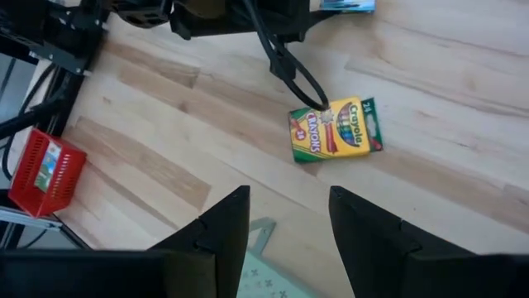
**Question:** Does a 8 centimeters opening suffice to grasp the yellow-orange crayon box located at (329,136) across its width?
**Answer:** yep

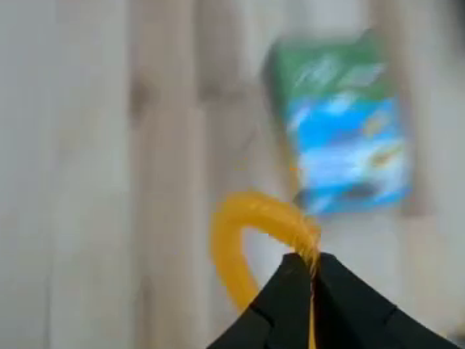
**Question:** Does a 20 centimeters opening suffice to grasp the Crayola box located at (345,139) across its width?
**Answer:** yep

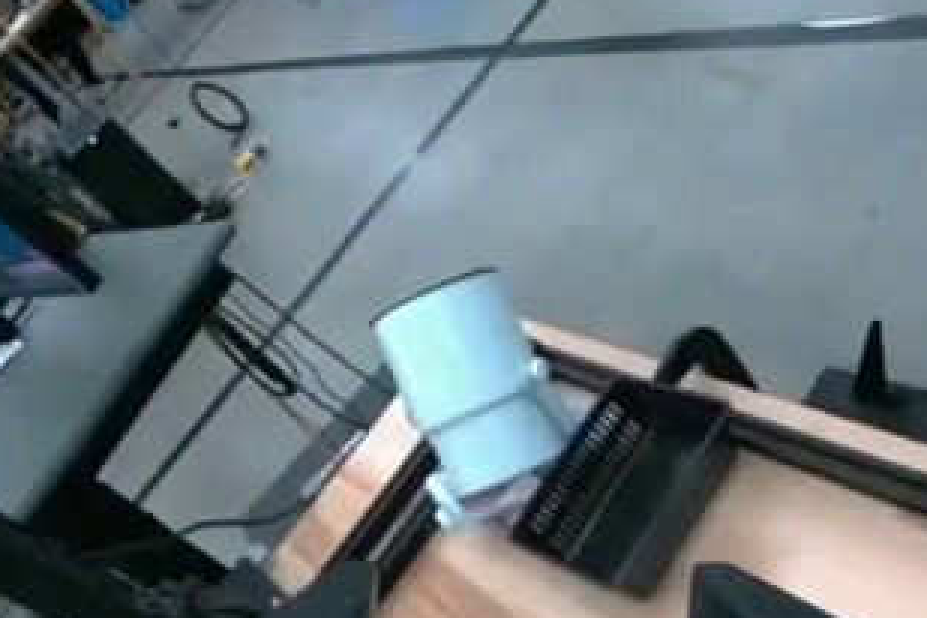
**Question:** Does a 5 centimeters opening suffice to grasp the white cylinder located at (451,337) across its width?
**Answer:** nope

